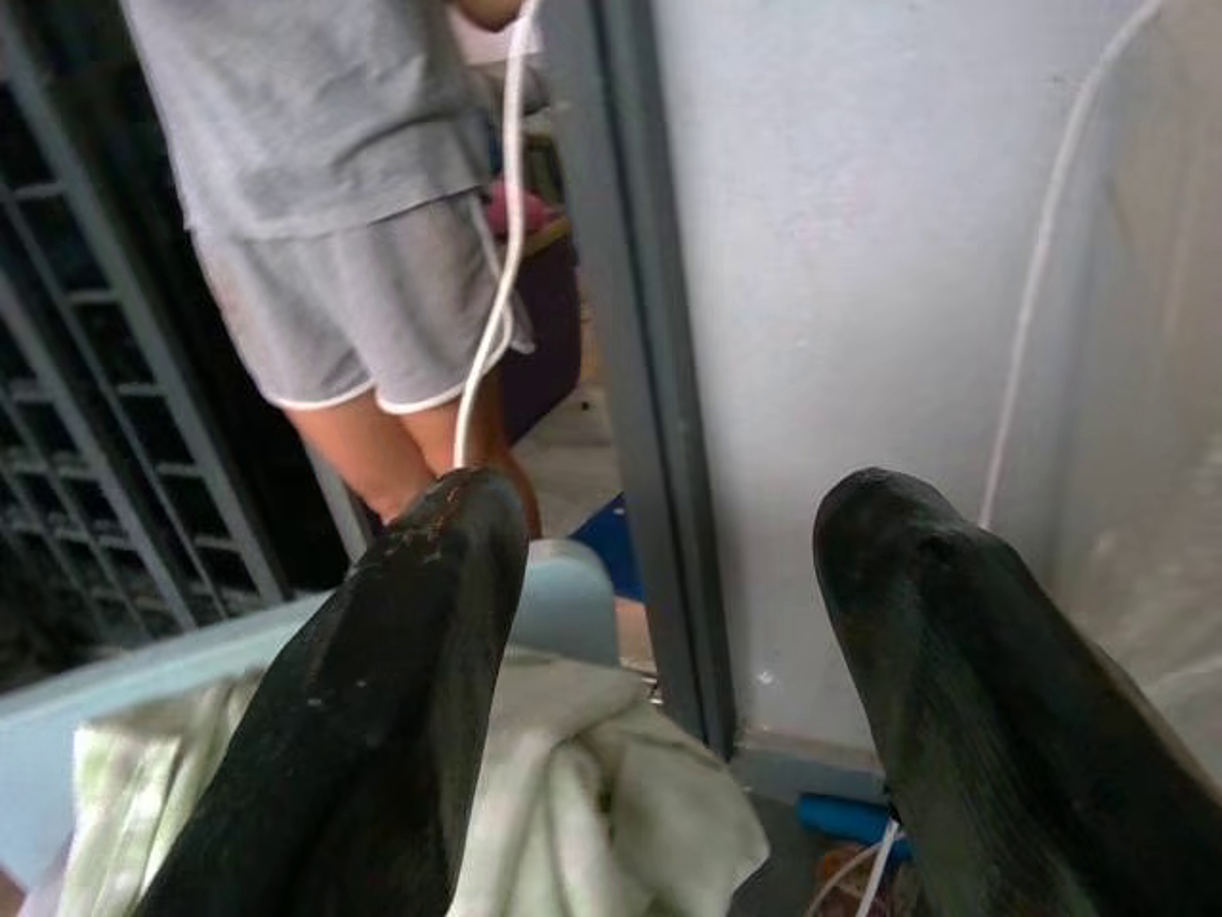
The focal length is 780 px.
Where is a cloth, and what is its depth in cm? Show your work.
Location: (319, 115)
Edge pixels: (161, 119), (484, 119)
Size in pixels = 484 − 161 = 323 px
Physical size ≈ 32.4 cm
Depth = focal length × physical size / size in pixels = 780 × 32.4 / 323 = 78.2 cm
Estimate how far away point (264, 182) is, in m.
0.78
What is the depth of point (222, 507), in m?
1.16
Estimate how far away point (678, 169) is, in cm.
69.0
